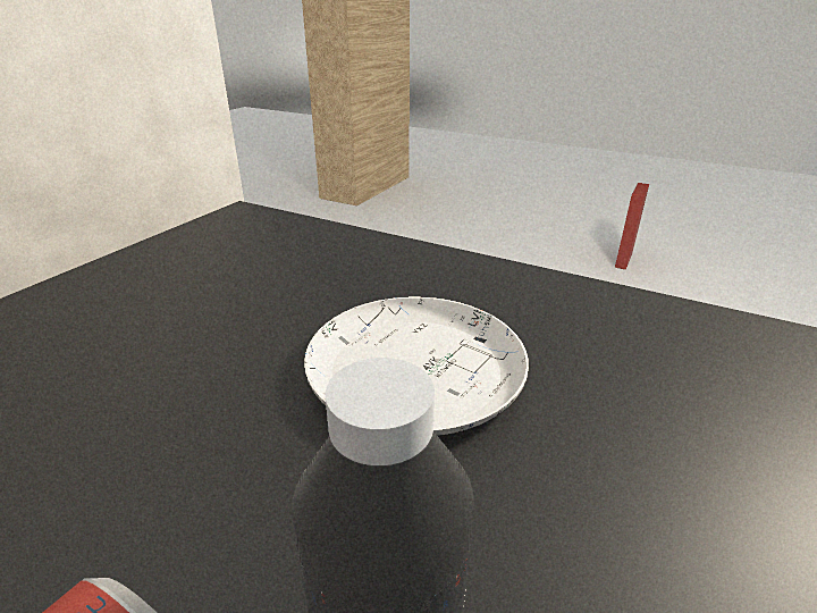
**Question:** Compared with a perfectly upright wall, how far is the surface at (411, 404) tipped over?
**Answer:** 90 degrees

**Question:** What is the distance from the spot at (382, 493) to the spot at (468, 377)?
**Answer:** 9.2 inches

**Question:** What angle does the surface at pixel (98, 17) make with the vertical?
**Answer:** 0 degrees

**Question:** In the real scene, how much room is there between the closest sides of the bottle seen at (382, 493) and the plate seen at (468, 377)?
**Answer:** 3.3 inches

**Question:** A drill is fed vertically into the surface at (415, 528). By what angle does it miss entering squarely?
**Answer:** 61 degrees

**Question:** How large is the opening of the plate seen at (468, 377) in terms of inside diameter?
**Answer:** 6.1 inches

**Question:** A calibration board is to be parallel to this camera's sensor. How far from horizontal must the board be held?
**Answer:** 59 degrees

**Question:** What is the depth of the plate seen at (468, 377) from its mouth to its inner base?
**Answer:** 0.5 inches

